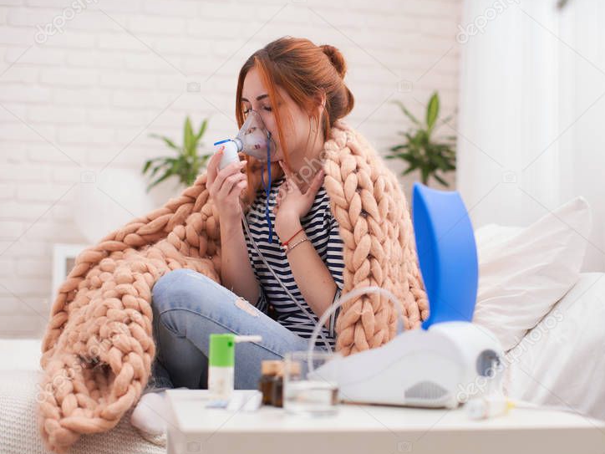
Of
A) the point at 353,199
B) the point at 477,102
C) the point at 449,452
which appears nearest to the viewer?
the point at 449,452

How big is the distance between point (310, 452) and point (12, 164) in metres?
2.88

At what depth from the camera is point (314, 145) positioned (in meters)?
1.77

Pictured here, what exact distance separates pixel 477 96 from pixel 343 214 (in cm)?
188

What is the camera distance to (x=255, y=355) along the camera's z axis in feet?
4.71

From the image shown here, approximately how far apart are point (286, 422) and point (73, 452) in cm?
53

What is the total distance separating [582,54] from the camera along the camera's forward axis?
226 centimetres

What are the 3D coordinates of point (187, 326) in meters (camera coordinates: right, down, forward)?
(-0.22, 0.19, 1.42)

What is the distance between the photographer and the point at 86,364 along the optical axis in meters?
1.37

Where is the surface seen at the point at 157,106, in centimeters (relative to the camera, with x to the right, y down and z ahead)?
(-69, -57, 349)

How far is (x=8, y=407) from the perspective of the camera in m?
1.31

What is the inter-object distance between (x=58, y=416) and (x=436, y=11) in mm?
3109

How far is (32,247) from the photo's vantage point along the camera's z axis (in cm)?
338

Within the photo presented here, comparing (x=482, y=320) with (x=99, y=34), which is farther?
(x=99, y=34)

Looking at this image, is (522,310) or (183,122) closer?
(522,310)

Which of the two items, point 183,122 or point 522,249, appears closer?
point 522,249

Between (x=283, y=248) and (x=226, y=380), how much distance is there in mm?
642

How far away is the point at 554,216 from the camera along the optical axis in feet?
5.76

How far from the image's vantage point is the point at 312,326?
1.70 metres

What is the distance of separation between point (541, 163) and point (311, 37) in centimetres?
150

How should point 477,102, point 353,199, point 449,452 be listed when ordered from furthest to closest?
1. point 477,102
2. point 353,199
3. point 449,452

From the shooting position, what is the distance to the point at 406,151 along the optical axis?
3727 mm

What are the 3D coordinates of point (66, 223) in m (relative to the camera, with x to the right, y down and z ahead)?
(-1.10, -0.02, 3.41)
